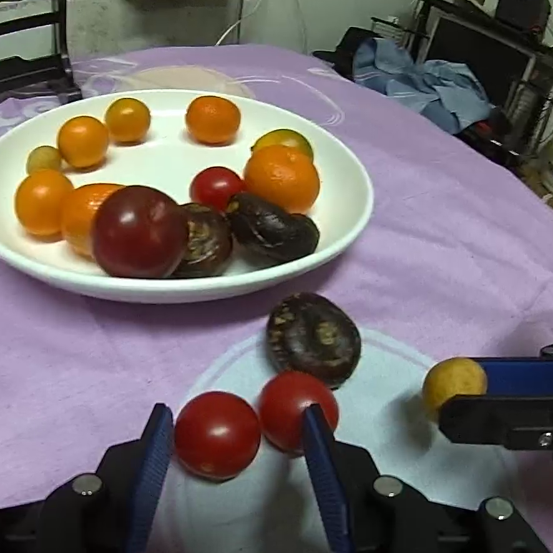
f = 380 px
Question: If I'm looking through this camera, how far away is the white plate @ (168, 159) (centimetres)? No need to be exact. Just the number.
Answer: 27

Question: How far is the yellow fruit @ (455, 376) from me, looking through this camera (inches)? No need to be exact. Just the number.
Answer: 5

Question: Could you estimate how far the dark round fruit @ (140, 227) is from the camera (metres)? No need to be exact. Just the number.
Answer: 0.13

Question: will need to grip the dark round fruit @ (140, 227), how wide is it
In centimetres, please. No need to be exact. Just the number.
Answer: 4

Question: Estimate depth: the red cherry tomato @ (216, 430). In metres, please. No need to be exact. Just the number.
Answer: 0.12

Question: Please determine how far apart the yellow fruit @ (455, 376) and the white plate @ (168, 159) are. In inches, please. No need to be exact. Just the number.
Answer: 9

